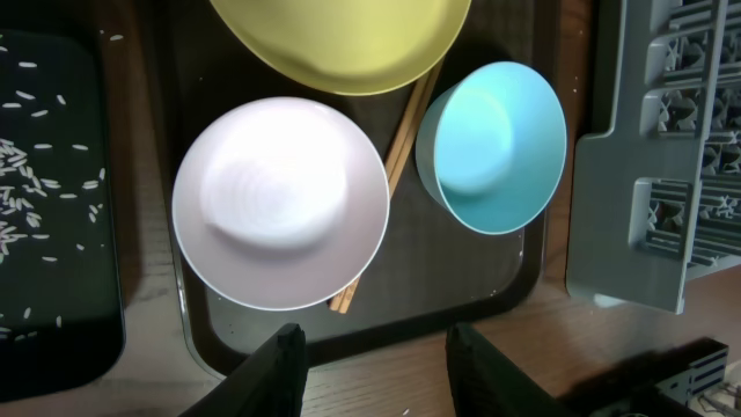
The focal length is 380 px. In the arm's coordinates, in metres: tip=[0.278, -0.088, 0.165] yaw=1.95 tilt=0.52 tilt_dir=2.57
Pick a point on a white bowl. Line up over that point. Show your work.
White bowl: pixel (281, 191)
Where the gripper would land: (263, 221)
Gap right in the image: about 0.012 m
Gap up in the image: about 0.019 m
Image right, in the arm's axes = (cos(yaw), sin(yaw)) = (cos(1.95), sin(1.95)) = (-0.370, 0.929)
Image up, in the arm's axes = (-sin(yaw), cos(yaw)) = (-0.929, -0.370)
Move = gap right * image right + gap up * image up = 0.012 * (-0.370, 0.929) + 0.019 * (-0.929, -0.370) = (-0.022, 0.004) m
Goal = tip + move = (0.278, -0.088) + (-0.022, 0.004) = (0.256, -0.084) m
Length of the move = sqrt((-0.022)^2 + 0.004^2) = 0.022 m
Lined up already (within 0.02 m)? 0.022 >= 0.02, so no
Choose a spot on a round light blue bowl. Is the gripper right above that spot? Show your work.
Round light blue bowl: pixel (492, 129)
Where the gripper would land: (263, 221)
Gap right in the image: about 0.184 m
Gap up in the image: about 0.065 m
Image right, in the arm's axes = (cos(yaw), sin(yaw)) = (cos(1.95), sin(1.95)) = (-0.370, 0.929)
Image up, in the arm's axes = (-sin(yaw), cos(yaw)) = (-0.929, -0.370)
Move = gap right * image right + gap up * image up = 0.184 * (-0.370, 0.929) + 0.065 * (-0.929, -0.370) = (-0.128, 0.147) m
Goal = tip + move = (0.278, -0.088) + (-0.128, 0.147) = (0.150, 0.059) m
Length of the move = sqrt((-0.128)^2 + 0.147^2) = 0.195 m
Lined up (within 0.02 m)? 0.195 >= 0.02, so no
